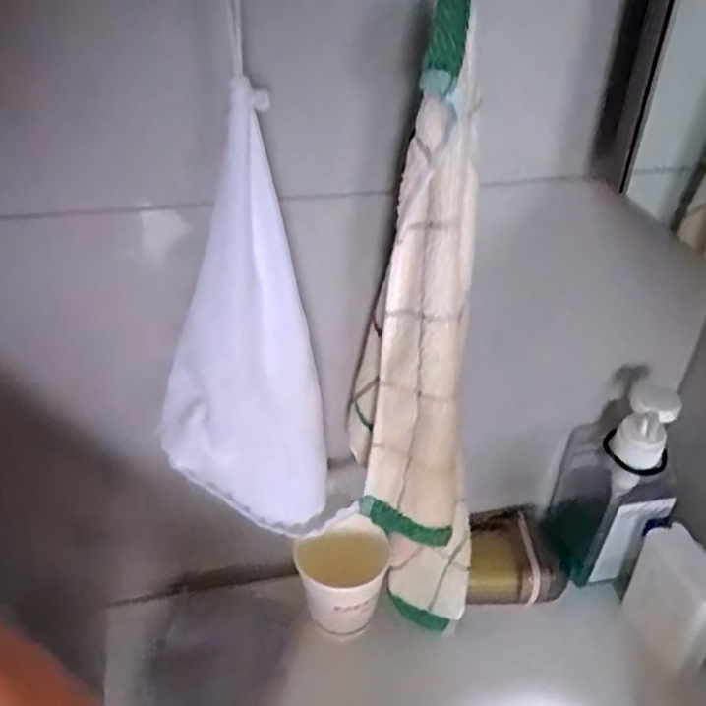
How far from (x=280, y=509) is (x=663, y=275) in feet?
1.032

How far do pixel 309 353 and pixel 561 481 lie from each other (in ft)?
0.970

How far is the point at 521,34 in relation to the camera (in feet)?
1.166

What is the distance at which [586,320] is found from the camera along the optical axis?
20.10 inches

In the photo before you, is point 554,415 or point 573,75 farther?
point 554,415

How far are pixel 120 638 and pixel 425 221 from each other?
43.8 cm

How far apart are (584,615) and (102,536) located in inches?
15.32

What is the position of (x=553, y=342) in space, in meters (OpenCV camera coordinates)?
(0.148, -0.008, 0.516)

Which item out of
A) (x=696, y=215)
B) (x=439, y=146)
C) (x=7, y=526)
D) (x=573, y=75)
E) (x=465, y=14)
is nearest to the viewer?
(x=465, y=14)

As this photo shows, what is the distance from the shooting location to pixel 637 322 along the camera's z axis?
52.0 cm

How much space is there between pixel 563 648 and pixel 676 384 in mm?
228

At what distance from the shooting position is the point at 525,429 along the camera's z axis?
1.855 feet

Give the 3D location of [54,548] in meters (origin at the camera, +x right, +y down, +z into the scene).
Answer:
(-0.230, 0.150, 0.539)

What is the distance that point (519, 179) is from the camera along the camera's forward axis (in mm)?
421

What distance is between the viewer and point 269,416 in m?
0.428

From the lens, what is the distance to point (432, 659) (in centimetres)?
55.8

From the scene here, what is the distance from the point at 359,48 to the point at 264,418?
0.217 meters

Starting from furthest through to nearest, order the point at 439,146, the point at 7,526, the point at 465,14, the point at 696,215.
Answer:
the point at 7,526, the point at 696,215, the point at 439,146, the point at 465,14

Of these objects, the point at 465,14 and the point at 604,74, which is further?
the point at 604,74

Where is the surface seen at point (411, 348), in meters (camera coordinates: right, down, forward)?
(0.034, -0.003, 0.403)

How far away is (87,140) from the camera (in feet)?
0.889

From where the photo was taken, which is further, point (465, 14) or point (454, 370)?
point (454, 370)

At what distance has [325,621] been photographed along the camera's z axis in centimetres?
52.7
